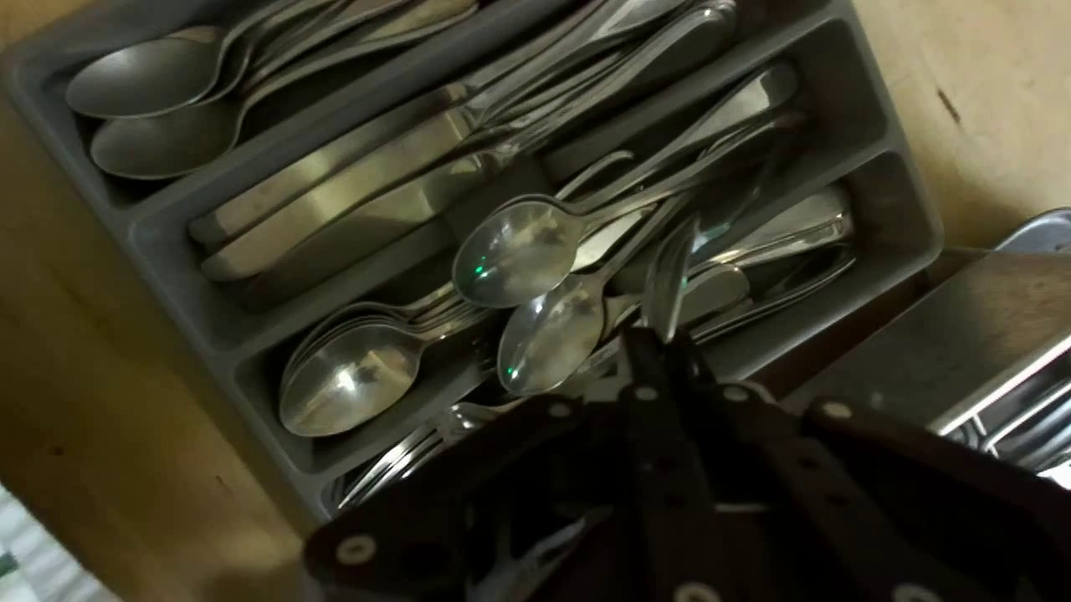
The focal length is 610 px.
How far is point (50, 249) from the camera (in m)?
0.270
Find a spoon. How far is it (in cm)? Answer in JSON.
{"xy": [157, 147], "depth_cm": 23.9}
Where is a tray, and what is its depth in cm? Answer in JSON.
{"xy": [801, 30], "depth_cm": 25.7}
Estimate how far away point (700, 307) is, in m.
0.296
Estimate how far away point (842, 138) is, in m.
0.285
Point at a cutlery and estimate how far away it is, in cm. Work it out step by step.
Location: (414, 201)
Opposite edges: (440, 115), (481, 185)
Span in the image = √((481 − 440)² + (185 − 115)²) = 81 px
Actual span ≈ 3.4 cm
Distance from the camera = focal length × actual span / span in the image = 610 × 3.4 / 81 = 25.6 cm
